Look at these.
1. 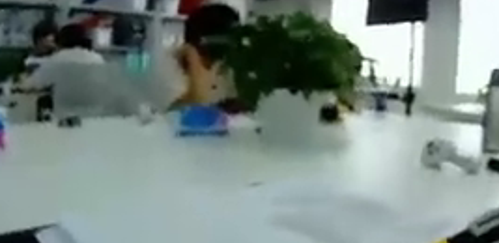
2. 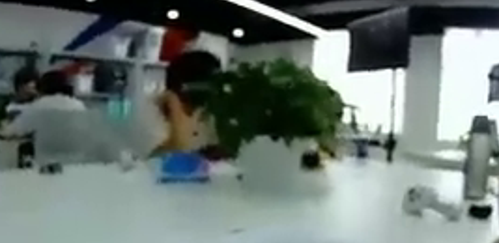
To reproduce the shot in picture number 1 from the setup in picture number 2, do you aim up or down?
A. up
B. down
B
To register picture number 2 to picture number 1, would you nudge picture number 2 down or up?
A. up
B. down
A
